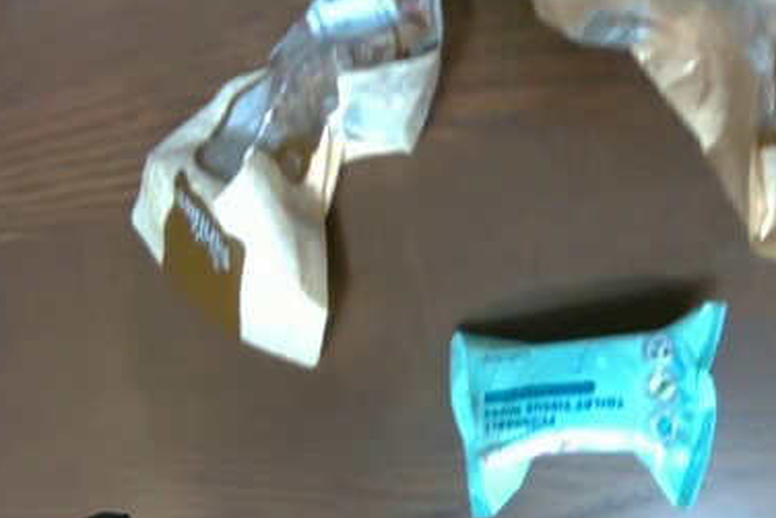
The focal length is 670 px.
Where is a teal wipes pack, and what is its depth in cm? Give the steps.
Location: (609, 395)
Edge pixels: (457, 420), (715, 402)
Span in pixels = √((715 - 457)² + (420 - 402)²) = 259 px
Real span ≈ 11.4 cm
Depth = focal length · real span / span in pixels = 670 · 11.4 / 259 = 29.5 cm
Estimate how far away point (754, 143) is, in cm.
24.5
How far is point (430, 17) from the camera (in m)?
0.295
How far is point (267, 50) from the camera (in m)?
0.363
